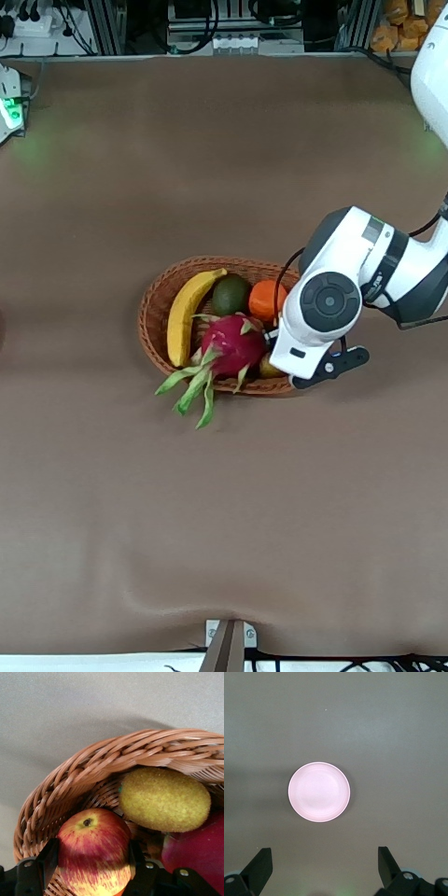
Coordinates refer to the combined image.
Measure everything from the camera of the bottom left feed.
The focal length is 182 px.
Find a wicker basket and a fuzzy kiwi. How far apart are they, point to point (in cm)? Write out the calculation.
Wicker basket: at (70, 774), depth ≈ 11.9 cm
Fuzzy kiwi: at (165, 798), depth ≈ 11.5 cm
Gap in the image plane ≈ 6.2 cm
Depth gap = 11.9 - 11.5 = 0.4 cm
Distance = √(gap in the image plane² + depth gap²) = √(6.2² + 0.4²) = 6.2 cm
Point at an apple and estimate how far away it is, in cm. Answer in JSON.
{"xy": [92, 849], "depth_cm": 13.5}
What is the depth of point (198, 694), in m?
0.145
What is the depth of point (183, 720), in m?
0.154
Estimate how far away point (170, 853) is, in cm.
13.4
